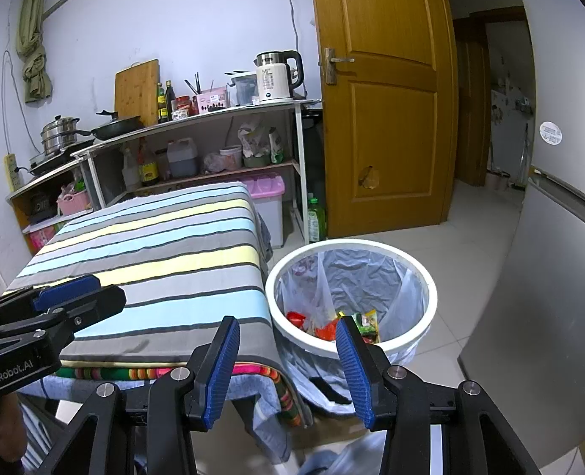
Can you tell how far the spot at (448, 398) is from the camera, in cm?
Around 6.2 centimetres.

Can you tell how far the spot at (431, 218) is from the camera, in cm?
Around 144.8 centimetres.

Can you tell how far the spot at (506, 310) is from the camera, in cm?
Around 44.7 centimetres.

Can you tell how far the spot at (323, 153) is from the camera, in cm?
Around 132.9 centimetres.

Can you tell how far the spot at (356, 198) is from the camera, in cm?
Around 131.2 centimetres.

